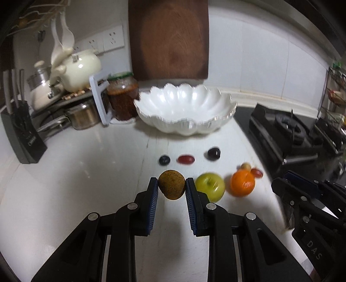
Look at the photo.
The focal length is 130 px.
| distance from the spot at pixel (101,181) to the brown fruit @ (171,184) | 7.4 in |
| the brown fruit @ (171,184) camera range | 4.4 in |
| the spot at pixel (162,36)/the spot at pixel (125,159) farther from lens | the spot at pixel (162,36) |
